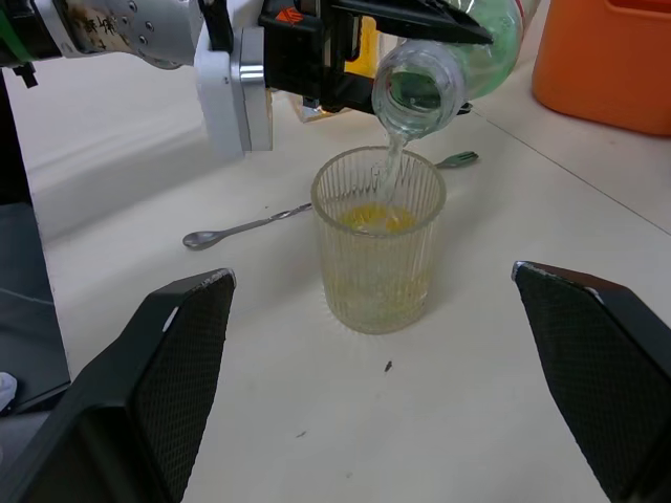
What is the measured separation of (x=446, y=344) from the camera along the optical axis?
0.252 metres

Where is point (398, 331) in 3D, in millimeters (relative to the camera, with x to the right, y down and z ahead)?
(41, 52, 259)

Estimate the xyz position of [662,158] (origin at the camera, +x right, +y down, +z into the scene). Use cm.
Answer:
(28.1, -7.8, 34.7)

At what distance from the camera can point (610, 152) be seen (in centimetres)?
35.6

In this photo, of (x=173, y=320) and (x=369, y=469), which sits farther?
(x=369, y=469)

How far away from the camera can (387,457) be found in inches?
8.32

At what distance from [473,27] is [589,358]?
0.171m

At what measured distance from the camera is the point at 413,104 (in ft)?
0.653

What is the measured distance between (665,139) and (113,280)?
47.5cm

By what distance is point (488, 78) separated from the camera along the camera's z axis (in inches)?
8.26

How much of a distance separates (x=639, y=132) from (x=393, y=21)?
306 millimetres

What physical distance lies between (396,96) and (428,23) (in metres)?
0.035

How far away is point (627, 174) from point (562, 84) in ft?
0.338

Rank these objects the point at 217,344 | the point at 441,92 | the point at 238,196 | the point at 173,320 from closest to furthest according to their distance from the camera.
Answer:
the point at 173,320 < the point at 217,344 < the point at 441,92 < the point at 238,196

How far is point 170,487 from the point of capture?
0.218 ft

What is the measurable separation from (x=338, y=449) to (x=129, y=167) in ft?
1.005

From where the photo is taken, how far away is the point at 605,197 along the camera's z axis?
32.3cm

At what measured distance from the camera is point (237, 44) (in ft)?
0.579

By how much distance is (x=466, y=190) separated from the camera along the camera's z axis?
1.101 ft

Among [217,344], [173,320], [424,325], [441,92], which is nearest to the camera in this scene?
[173,320]

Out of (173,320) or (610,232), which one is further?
(610,232)

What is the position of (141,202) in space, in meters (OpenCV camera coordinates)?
(-0.162, -0.039, 0.343)
